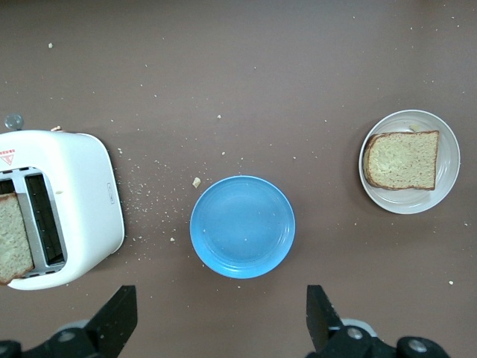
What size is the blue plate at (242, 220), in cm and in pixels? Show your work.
Actual size ≈ 19.7 cm
Opposite edges: (190, 227), (294, 227)
Size in pixels = 294 - 190 = 104 px
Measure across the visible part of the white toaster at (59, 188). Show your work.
Actual size ≈ 21.1 cm
Opposite edges: (54, 132), (69, 282)
Size in pixels = √((69 - 54)² + (282 - 132)²) = 151 px
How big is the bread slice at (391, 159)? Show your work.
Actual size ≈ 14.3 cm
Opposite edges: (363, 159), (436, 160)
Size in pixels = √((436 - 363)² + (160 - 159)²) = 73 px
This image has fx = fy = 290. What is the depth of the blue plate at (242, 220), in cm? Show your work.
Distance from the camera = focal length · actual size / size in pixels = 290 · 19.7 / 104 = 54.9 cm
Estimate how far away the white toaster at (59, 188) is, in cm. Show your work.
Distance from the camera = focal length · actual size / size in pixels = 290 · 21.1 / 151 = 40.5 cm
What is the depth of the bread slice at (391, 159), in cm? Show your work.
Distance from the camera = focal length · actual size / size in pixels = 290 · 14.3 / 73 = 56.8 cm
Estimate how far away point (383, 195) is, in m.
0.561
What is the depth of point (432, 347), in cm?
9.2
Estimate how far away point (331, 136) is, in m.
0.556
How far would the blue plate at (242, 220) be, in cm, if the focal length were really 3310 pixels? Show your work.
Distance from the camera = focal length · actual size / size in pixels = 3310 · 19.7 / 104 = 627.0 cm
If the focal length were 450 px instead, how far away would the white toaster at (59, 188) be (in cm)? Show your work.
Distance from the camera = focal length · actual size / size in pixels = 450 · 21.1 / 151 = 62.9 cm
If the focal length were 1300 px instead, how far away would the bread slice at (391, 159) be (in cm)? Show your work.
Distance from the camera = focal length · actual size / size in pixels = 1300 · 14.3 / 73 = 254.7 cm
